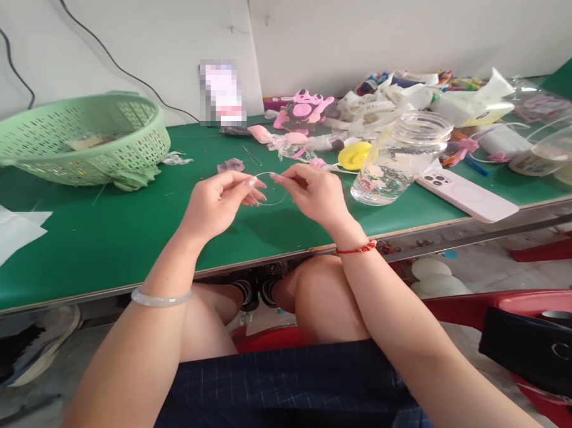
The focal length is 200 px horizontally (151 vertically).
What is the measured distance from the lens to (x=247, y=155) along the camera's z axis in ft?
1.48

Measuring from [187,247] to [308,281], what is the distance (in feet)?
0.57

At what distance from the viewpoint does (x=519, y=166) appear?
0.40 metres

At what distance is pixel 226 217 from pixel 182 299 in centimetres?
12.6

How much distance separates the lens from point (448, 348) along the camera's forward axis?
21.1 centimetres

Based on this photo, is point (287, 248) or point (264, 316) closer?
point (287, 248)

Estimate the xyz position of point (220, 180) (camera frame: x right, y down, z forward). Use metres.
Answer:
(-0.076, -0.052, 0.230)

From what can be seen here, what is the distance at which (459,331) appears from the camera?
0.84 meters

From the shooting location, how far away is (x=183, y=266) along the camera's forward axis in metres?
0.21

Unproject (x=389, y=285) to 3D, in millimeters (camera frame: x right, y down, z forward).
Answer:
(120, 109, 235)

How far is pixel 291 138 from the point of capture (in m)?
0.47

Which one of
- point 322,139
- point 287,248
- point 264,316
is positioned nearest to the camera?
point 287,248

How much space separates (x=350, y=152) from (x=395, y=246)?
3.108ft

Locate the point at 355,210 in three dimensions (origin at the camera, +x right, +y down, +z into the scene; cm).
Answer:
(12.9, -1.0, 37.8)

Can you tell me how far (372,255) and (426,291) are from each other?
0.78 metres

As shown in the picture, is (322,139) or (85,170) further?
(322,139)

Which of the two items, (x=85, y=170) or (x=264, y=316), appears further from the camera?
(x=264, y=316)

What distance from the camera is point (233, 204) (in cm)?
23.0

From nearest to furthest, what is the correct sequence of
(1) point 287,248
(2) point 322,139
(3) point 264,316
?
1. (1) point 287,248
2. (2) point 322,139
3. (3) point 264,316

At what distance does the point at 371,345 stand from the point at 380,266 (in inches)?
5.00

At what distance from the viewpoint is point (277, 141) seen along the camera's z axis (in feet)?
1.48

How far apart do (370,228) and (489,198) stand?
206 millimetres

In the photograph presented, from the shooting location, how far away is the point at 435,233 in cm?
117.9
